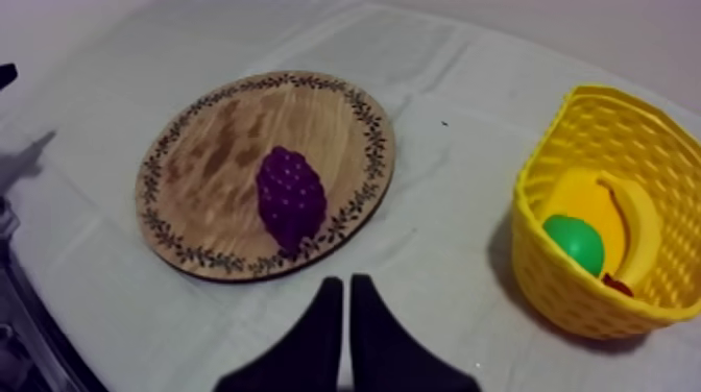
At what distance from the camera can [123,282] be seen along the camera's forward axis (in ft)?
1.174

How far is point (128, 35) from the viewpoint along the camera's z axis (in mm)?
675

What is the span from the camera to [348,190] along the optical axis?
39.6 centimetres

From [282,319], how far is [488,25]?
0.532 metres

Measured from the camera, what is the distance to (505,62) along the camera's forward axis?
52.5 centimetres

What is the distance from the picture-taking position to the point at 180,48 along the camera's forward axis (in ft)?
2.000

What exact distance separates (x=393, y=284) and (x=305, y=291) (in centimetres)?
7.7

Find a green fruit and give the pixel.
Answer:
(572, 242)

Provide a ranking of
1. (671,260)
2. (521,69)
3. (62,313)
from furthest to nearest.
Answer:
1. (521,69)
2. (62,313)
3. (671,260)

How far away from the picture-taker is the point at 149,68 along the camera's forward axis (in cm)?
58.3

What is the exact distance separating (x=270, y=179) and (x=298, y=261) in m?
0.076

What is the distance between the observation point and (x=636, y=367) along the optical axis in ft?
0.899

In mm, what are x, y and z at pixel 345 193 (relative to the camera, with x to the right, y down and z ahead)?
(-16, -4, 394)

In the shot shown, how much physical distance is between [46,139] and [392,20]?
60.2 centimetres

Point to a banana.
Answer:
[636,224]

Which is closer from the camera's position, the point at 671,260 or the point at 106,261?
the point at 671,260

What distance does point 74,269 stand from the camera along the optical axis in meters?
0.368

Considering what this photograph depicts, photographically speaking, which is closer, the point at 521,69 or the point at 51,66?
the point at 521,69

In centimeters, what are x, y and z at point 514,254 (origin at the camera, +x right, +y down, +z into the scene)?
(12.1, 4.5, 30.4)
